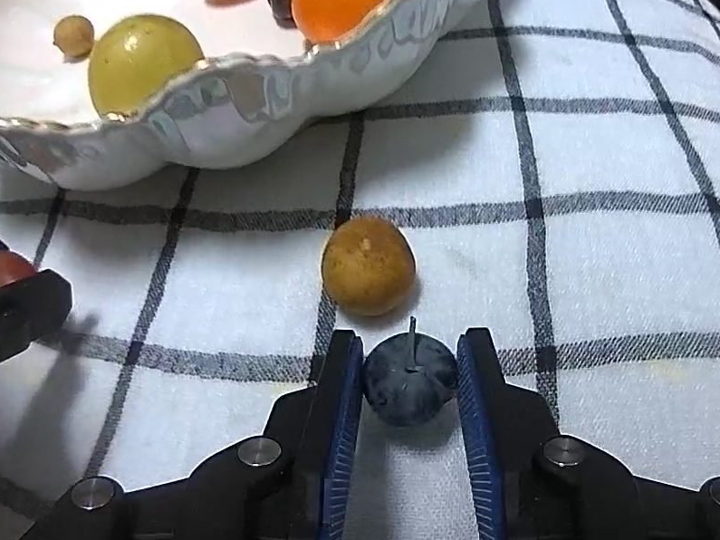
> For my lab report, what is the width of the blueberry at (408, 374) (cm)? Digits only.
2.1
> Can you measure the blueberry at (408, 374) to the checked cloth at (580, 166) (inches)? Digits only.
4.2
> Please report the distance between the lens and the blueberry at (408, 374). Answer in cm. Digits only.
11.2
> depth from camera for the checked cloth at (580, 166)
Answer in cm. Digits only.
18.7
